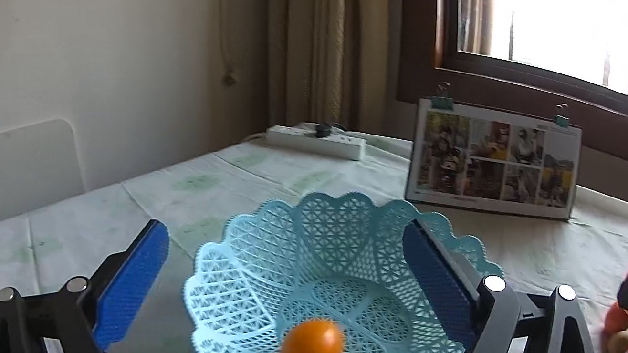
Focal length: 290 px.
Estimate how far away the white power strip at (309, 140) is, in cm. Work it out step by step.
Physical size ≈ 19.2 cm
Opposite edges: (266, 132), (364, 150)
Size in pixels = sqrt((364 - 266)^2 + (150 - 132)^2) = 100 px
Depth = focal length * physical size / size in pixels = 290 * 19.2 / 100 = 55.7 cm
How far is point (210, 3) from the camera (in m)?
0.747
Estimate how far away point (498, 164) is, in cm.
32.5
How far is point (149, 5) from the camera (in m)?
0.620
